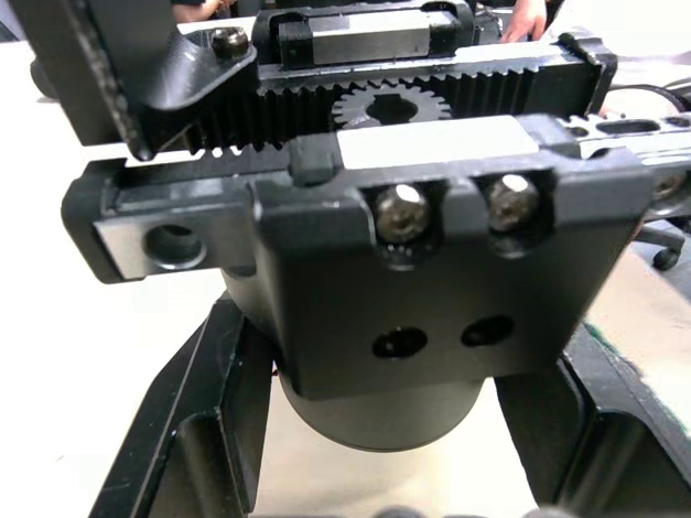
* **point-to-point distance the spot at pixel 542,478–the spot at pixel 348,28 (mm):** 75
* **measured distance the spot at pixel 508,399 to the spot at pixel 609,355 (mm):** 20
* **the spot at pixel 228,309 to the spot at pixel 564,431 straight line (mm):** 55
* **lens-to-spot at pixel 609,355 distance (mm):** 65
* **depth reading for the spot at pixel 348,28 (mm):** 62
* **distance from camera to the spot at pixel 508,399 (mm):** 79
